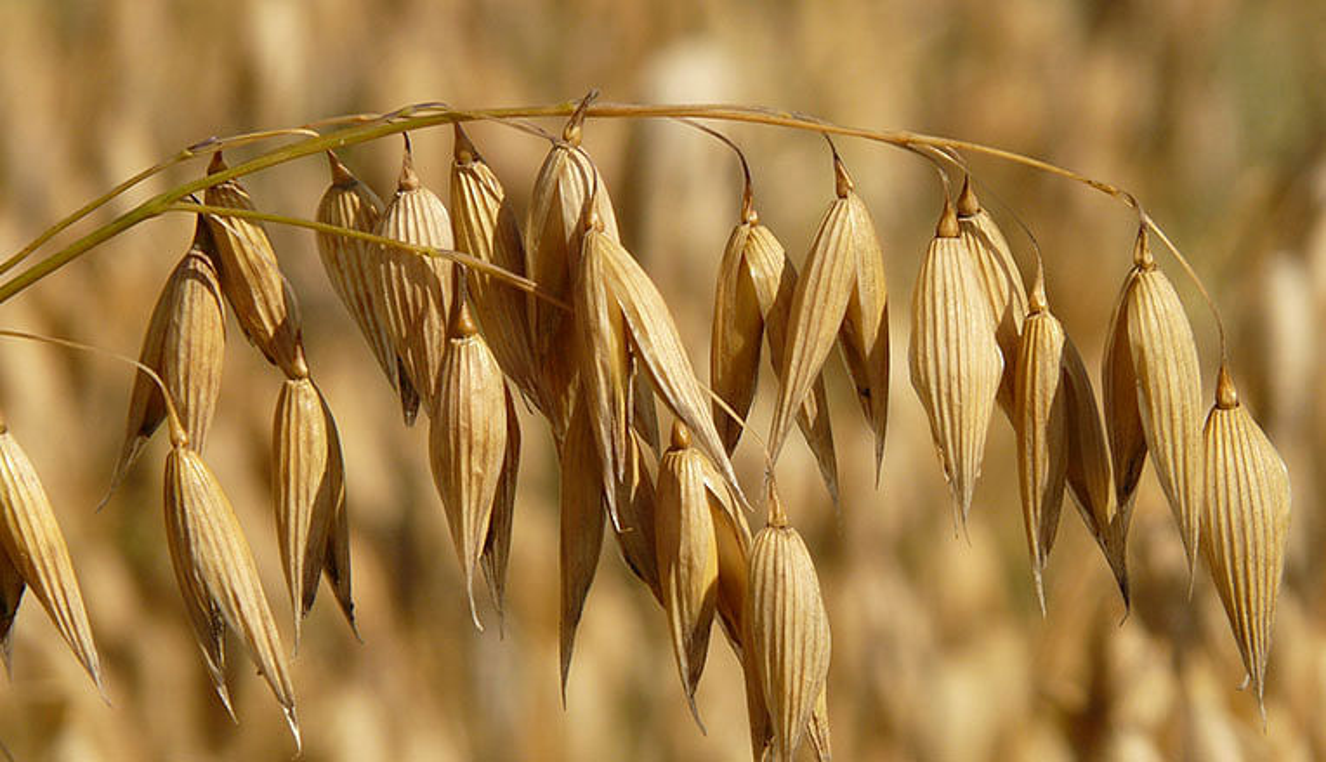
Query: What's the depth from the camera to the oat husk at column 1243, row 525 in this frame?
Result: About 0.145 m.
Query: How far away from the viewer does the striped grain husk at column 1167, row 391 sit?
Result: Roughly 0.143 m from the viewpoint.
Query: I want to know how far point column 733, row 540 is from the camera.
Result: Looks like 0.148 m.
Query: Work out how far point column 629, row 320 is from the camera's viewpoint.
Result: Its depth is about 0.136 m.
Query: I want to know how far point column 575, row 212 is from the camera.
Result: The depth is 0.140 m.
